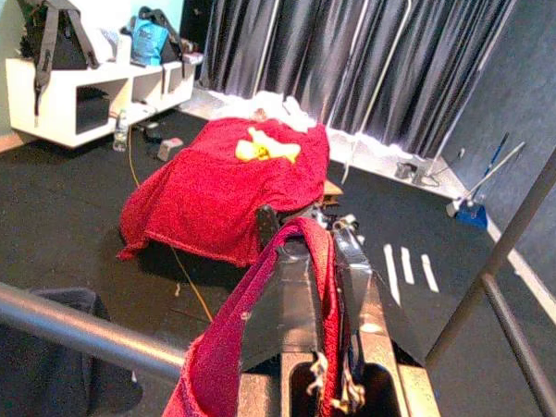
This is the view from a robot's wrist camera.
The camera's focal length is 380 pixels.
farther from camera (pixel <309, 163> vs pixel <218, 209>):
pixel <309, 163>
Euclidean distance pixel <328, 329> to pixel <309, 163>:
1.43 meters
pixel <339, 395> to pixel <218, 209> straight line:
1.18 meters
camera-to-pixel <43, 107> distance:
1.72 meters
